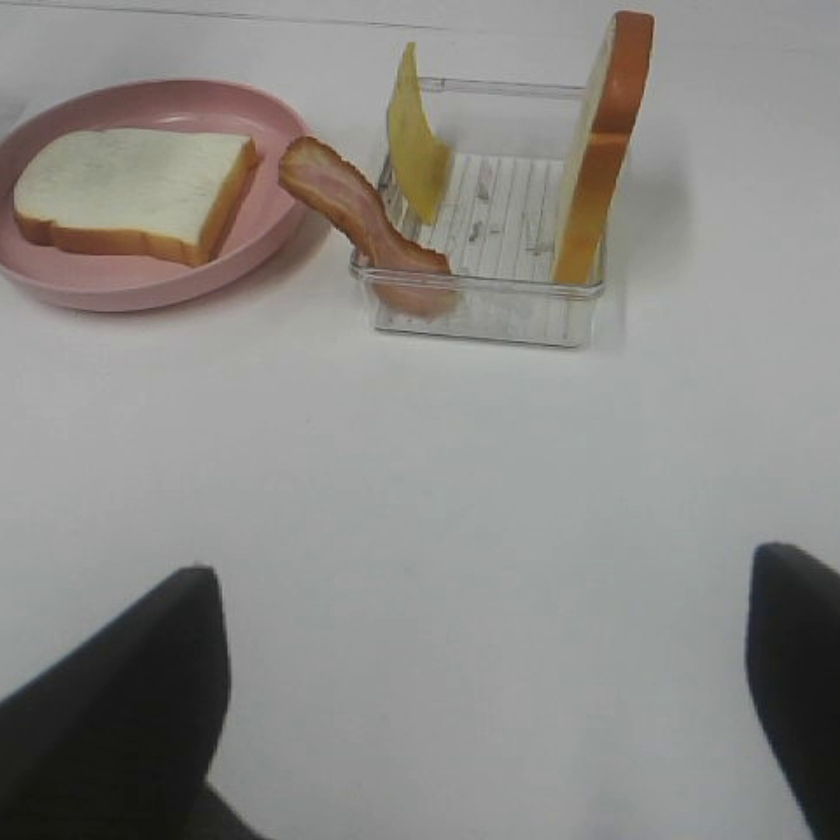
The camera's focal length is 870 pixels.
| Camera frame vertical offset sign from the gripper axis for the bacon at (317, 175) | up |
| the bacon at (317, 175) distance along gripper axis | 35.7 cm |
| lateral gap from the fingertips to the bacon at (317, 175) | left 7.2 cm |
